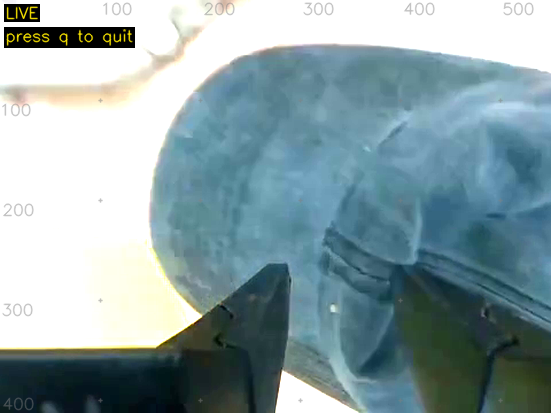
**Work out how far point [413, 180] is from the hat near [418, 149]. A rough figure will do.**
11 mm

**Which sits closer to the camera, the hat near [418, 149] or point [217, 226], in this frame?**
the hat near [418, 149]

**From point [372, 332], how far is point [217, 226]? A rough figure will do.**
74 mm

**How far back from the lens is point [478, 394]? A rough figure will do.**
61 mm

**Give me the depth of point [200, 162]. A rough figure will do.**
160 mm

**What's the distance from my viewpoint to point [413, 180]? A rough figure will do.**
110 mm

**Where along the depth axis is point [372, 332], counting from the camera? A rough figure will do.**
114 mm

